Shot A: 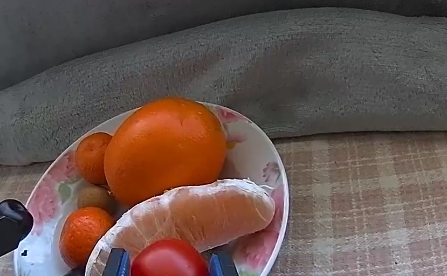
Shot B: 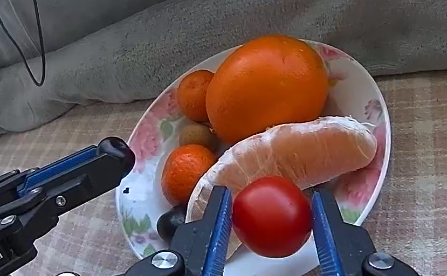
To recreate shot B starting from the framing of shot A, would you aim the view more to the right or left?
Left.
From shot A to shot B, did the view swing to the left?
Yes.
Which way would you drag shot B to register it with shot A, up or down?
Down.
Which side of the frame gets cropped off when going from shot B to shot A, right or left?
Left.
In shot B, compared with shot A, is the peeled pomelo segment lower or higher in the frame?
Higher.
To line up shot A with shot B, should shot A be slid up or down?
Up.
